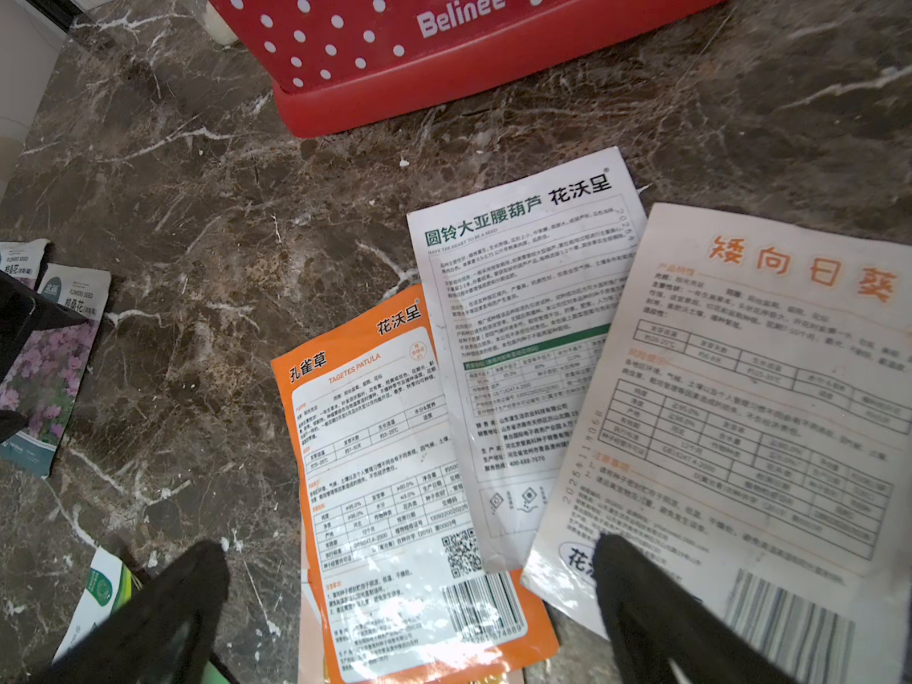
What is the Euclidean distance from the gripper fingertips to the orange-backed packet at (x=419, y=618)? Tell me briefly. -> The distance from the fingertips to the orange-backed packet at (x=419, y=618) is 0.103 m.
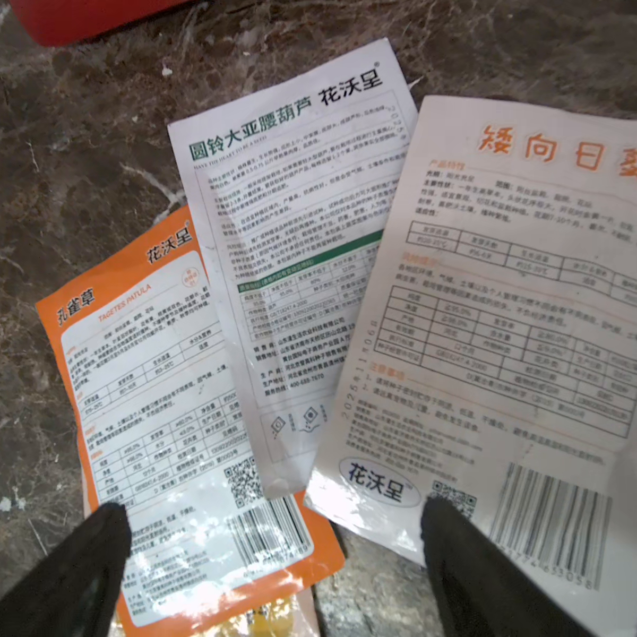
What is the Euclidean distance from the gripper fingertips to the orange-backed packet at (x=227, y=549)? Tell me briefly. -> The distance from the fingertips to the orange-backed packet at (x=227, y=549) is 0.074 m.
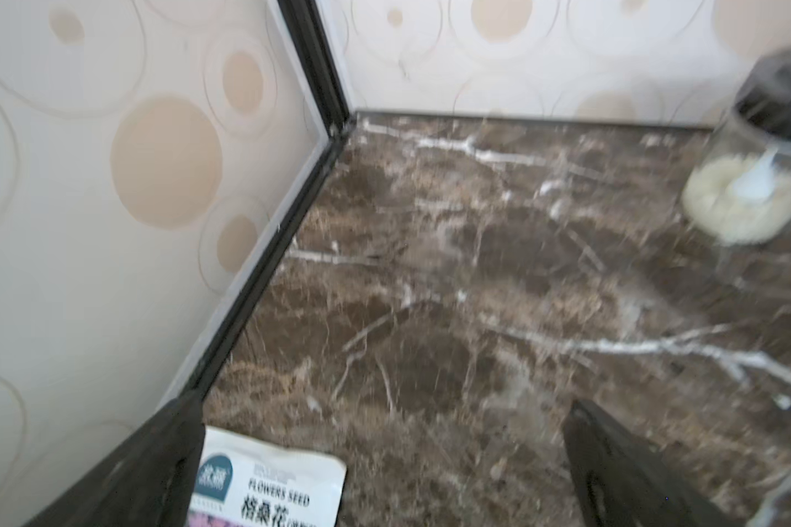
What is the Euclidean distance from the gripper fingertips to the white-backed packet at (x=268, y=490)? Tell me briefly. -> The distance from the fingertips to the white-backed packet at (x=268, y=490) is 0.188 m.
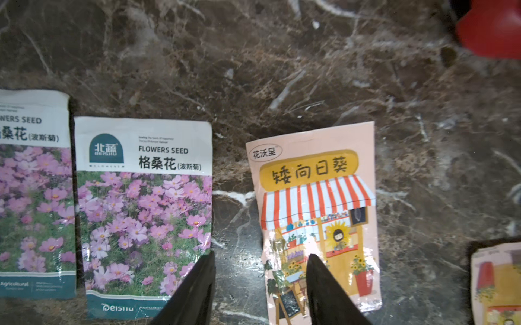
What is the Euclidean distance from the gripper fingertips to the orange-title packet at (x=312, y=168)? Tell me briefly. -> The distance from the fingertips to the orange-title packet at (x=312, y=168) is 0.092 m.
